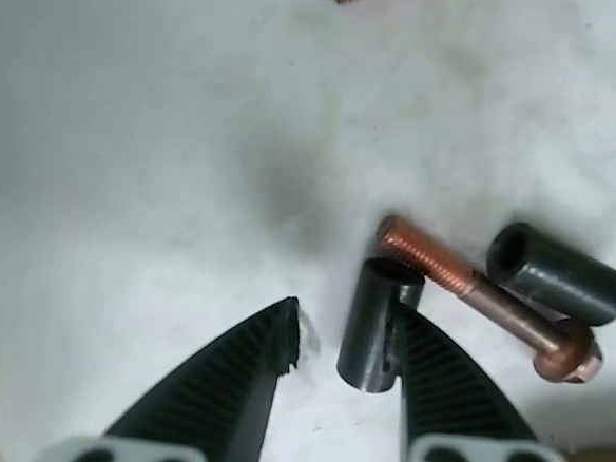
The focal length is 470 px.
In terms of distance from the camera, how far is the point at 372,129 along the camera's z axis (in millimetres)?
120

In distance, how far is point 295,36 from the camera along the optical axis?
0.368 feet

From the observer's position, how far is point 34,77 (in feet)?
0.386

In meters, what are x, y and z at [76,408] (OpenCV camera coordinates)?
(-0.075, 0.057, 0.156)

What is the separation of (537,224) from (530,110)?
0.103ft

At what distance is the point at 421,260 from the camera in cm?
12.9

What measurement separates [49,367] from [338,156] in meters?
0.111

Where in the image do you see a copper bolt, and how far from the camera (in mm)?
(484, 300), 132 mm

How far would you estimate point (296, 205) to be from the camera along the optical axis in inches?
5.06

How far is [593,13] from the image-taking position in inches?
4.28

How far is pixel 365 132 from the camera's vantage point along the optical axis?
0.120m

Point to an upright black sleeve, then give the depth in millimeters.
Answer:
(378, 324), 130 millimeters

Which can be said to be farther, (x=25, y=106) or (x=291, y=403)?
(x=291, y=403)

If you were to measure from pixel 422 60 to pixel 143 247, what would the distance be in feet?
0.290

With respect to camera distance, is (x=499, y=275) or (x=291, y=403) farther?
(x=291, y=403)

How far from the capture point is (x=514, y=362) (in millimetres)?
148

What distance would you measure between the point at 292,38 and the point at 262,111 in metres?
0.018

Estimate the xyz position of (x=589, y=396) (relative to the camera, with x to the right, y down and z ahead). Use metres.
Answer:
(0.092, 0.054, 0.152)

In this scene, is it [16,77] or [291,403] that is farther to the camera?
[291,403]
